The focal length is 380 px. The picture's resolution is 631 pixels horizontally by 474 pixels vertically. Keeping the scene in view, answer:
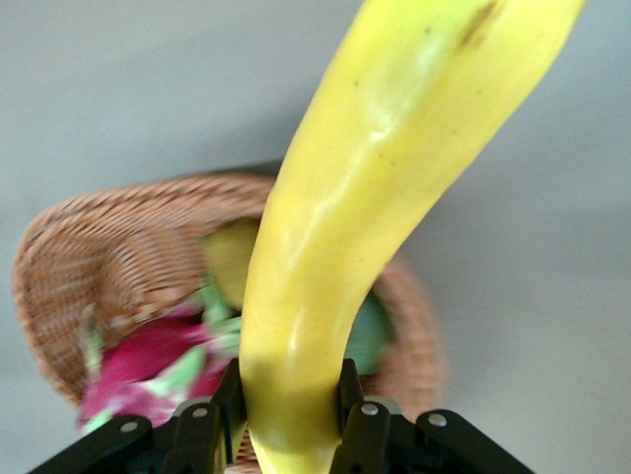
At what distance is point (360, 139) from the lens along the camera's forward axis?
0.089 metres

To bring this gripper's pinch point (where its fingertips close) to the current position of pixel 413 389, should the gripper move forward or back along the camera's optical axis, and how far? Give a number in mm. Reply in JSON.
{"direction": "forward", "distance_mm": 68}

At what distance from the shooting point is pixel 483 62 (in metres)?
0.076

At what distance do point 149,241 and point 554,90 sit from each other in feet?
1.023

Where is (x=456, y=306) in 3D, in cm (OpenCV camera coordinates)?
(10.1, 5.0, 27.8)

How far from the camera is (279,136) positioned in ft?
0.886

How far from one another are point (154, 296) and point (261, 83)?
21.2cm

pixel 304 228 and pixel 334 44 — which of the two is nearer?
pixel 304 228

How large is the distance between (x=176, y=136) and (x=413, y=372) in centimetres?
23.9

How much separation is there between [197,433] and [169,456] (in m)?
0.016

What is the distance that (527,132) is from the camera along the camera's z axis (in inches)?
8.88

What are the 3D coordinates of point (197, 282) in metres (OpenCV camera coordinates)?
(-0.104, 0.038, 0.330)

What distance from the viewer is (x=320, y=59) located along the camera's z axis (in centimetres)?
24.4

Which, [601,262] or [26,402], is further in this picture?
[26,402]

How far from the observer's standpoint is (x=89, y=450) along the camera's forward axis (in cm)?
9.7

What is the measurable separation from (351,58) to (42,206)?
0.386m

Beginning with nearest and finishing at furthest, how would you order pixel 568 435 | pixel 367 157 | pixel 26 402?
pixel 367 157 < pixel 568 435 < pixel 26 402

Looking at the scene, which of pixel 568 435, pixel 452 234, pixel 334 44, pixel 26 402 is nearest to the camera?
pixel 334 44

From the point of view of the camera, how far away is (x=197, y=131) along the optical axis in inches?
11.29

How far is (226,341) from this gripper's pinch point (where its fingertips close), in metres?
0.122

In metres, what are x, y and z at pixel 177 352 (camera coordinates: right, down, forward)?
(-0.101, 0.082, 0.274)

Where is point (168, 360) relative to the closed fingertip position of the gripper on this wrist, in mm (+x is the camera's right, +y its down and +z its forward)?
(-95, 26, 104)

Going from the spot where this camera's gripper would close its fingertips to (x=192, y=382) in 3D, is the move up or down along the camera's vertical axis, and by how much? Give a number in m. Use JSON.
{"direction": "down", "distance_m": 0.037}

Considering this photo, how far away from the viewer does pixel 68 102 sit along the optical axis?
1.020 ft

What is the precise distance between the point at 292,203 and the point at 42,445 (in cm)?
63.1

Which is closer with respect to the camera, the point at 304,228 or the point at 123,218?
the point at 304,228

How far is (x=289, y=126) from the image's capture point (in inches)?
10.45
